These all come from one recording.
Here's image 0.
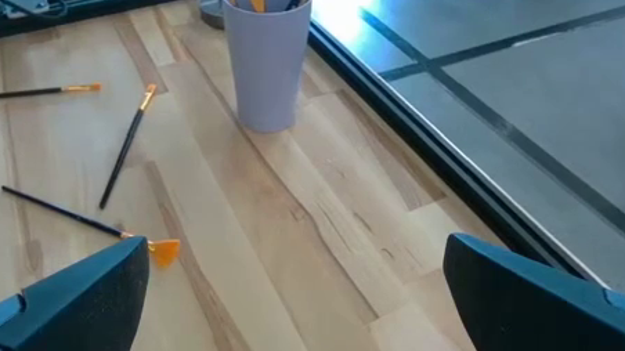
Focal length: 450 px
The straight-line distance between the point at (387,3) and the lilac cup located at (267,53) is 231.7 cm.
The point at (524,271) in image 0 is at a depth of 8.7 cm.
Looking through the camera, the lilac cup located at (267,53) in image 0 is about 37.5 cm away.
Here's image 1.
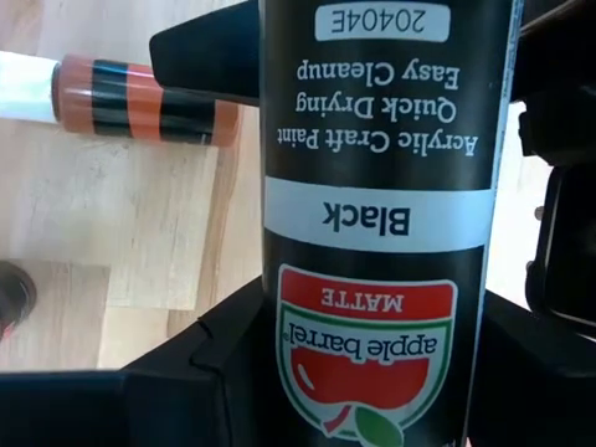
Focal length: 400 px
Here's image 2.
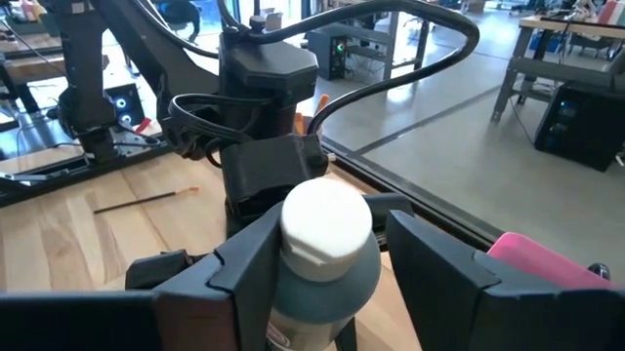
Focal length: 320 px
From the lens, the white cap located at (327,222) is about 9.0 cm away.
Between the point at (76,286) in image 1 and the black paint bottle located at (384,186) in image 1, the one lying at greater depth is the point at (76,286) in image 1.
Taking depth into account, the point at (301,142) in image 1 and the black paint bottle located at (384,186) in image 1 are 1.5 cm apart.
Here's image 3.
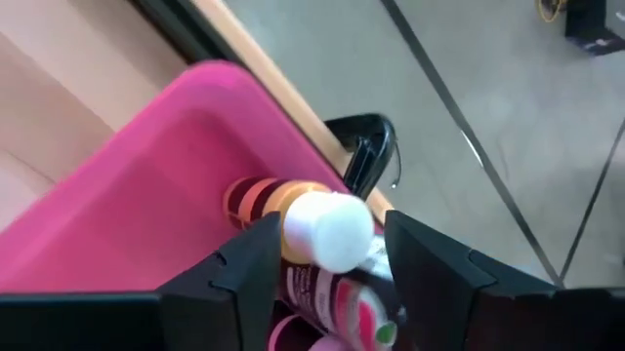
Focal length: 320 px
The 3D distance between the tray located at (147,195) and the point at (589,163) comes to 304.7 cm.
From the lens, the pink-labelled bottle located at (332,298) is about 13.2 cm away.
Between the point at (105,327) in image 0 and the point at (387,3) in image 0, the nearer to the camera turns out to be the point at (105,327) in image 0.
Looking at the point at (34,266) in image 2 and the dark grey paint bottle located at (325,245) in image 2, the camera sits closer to the dark grey paint bottle located at (325,245) in image 2.
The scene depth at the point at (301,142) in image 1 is 6.3 cm.
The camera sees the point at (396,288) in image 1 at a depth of 6.2 cm.
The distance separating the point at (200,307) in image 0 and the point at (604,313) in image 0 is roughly 28.3 cm.
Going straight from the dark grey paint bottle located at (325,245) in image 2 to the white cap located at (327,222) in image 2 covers 0.7 cm.
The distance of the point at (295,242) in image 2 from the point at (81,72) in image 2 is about 53.8 cm.
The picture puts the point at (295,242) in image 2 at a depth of 8.8 cm.
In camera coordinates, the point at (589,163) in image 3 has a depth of 232.4 cm.
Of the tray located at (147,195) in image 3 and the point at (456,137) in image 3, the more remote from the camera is the point at (456,137) in image 3.
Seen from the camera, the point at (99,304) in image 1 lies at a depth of 20.9 cm.
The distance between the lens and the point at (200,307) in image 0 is 31.4 cm.
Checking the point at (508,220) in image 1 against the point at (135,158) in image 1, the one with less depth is the point at (135,158) in image 1.
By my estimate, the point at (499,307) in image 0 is 9.1 cm from the camera.
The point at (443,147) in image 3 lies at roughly 154.1 cm from the camera.
